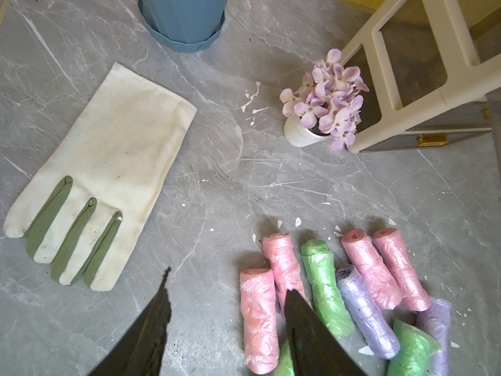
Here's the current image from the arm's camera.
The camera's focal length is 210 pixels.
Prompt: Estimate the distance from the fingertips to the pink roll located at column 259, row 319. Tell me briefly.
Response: I'd put it at 182 millimetres.

